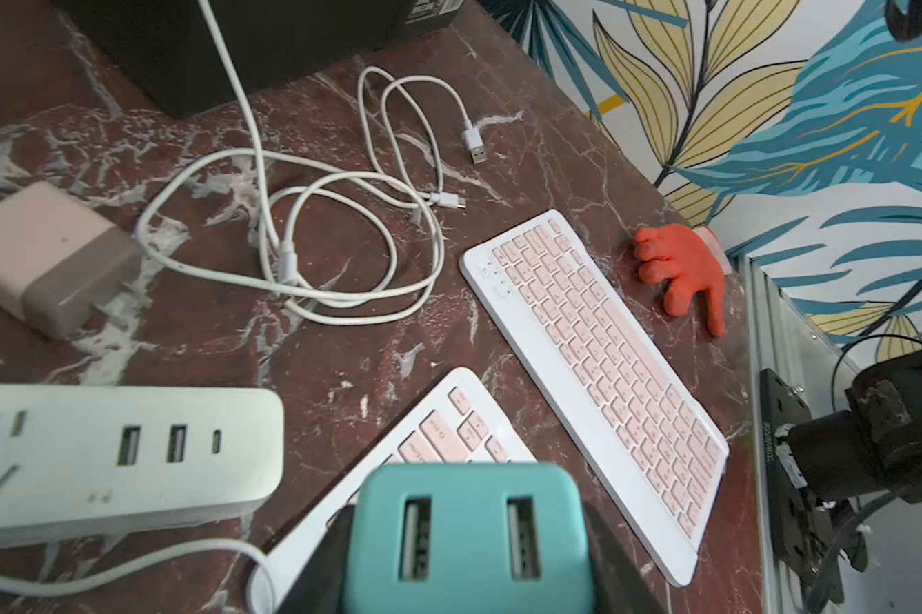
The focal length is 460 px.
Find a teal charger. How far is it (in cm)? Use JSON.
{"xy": [469, 592], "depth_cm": 7.1}
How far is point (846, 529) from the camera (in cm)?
39.4
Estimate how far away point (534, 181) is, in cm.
44.9
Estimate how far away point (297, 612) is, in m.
0.066
